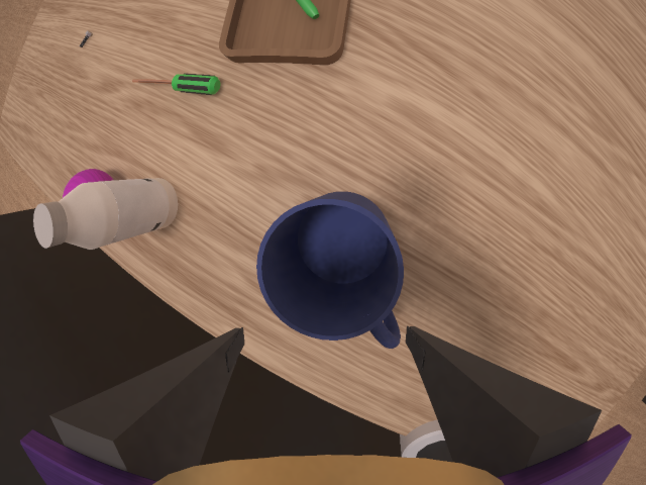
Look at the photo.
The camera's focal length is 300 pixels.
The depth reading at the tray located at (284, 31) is 21.8 centimetres.
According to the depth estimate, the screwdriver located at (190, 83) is 22.5 centimetres from the camera.
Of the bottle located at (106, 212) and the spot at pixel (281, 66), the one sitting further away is the spot at pixel (281, 66).
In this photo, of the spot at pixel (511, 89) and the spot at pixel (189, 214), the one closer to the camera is the spot at pixel (511, 89).
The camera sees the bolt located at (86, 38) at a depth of 23.9 centimetres.
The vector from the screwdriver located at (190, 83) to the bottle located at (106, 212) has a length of 13.5 centimetres.
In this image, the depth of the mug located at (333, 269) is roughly 25.5 centimetres.
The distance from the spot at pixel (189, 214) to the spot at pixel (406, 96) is 22.2 centimetres.
